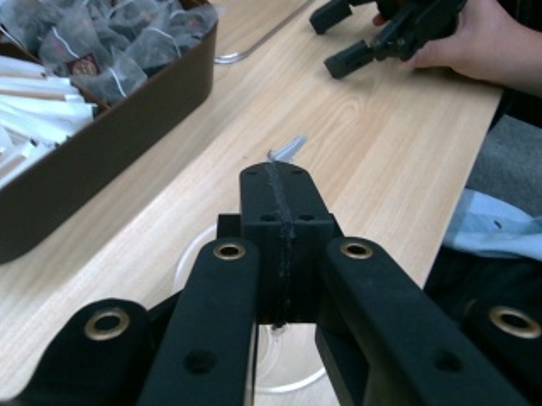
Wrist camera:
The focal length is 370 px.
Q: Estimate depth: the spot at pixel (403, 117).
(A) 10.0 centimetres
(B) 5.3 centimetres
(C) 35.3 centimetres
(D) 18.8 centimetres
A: (C)
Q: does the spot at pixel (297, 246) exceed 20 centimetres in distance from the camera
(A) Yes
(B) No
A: (B)
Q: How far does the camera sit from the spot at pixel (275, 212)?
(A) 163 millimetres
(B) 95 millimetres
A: (B)
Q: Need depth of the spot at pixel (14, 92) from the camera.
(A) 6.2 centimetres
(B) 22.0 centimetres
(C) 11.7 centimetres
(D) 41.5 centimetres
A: (B)
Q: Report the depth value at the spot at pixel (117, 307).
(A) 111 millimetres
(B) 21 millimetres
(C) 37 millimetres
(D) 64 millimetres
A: (D)
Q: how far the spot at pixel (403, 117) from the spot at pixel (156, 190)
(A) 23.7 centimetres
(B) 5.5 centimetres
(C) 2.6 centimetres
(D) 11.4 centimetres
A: (A)
